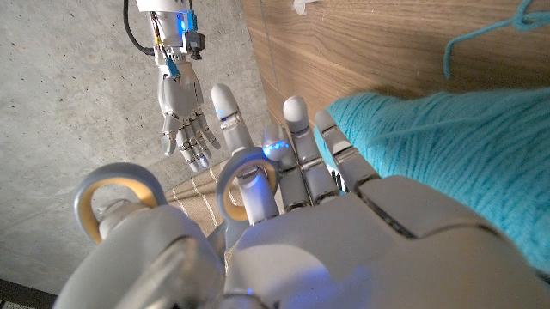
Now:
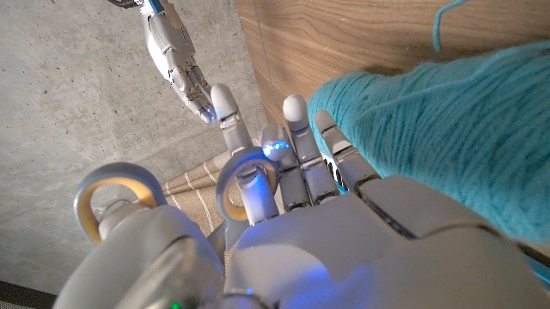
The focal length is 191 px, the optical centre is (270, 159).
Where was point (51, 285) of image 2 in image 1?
[57, 286]
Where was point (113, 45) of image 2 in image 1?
[127, 55]
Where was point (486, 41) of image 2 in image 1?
[496, 73]
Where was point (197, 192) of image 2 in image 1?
[203, 198]
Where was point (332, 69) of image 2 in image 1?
[341, 85]
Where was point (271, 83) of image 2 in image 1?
[278, 92]
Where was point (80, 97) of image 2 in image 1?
[93, 104]
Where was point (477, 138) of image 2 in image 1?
[490, 174]
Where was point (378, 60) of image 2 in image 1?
[388, 81]
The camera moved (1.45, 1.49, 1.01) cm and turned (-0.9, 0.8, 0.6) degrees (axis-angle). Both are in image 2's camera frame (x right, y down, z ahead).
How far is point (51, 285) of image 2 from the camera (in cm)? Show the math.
Same point in image 1: (57, 286)
Lens distortion: small, but non-square pixels can throw off triangulation
Depth ≈ 111.8 cm
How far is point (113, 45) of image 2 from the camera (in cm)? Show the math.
Same point in image 1: (127, 55)
Lens distortion: small, but non-square pixels can throw off triangulation
Depth ≈ 65.5 cm
